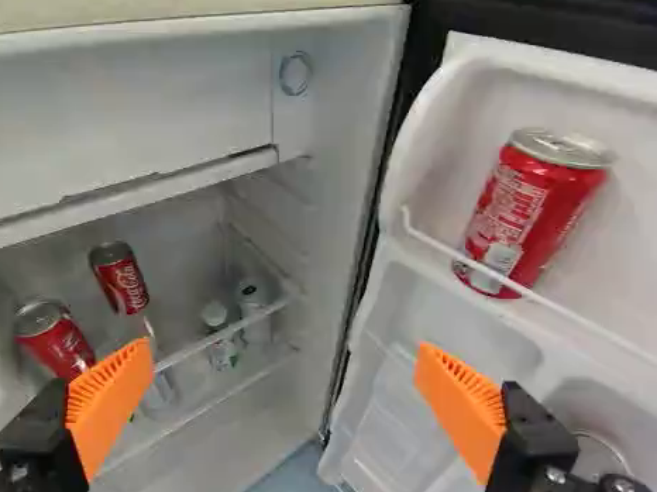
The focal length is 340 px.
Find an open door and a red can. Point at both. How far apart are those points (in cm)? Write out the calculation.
Open door: at (654, 303), depth ≈ 20.0 cm
Red can: at (527, 216), depth ≈ 19.6 cm
Offset in the image plane ≈ 9.8 cm
Depth offset = 20.0 - 19.6 = 0.4 cm
Total distance = √(offset in the image plane² + depth offset²) = √(9.8² + 0.4²) = 9.8 cm
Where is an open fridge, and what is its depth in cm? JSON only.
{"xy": [78, 90], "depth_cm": 22.9}
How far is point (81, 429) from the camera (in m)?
0.117
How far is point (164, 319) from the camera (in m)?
0.742
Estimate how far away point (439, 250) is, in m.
0.249
